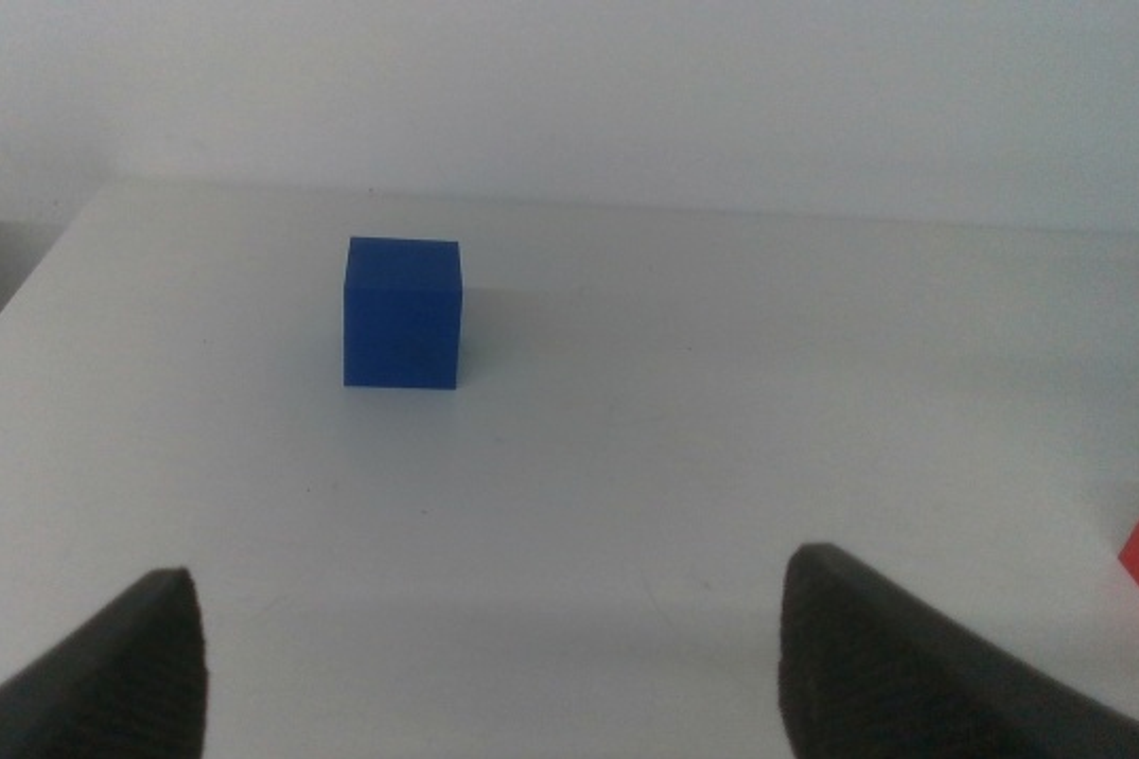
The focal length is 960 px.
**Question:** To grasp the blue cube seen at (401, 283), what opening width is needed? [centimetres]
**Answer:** Best guess: 4.9 centimetres.

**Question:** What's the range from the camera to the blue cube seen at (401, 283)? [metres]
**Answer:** Its depth is about 0.413 metres.

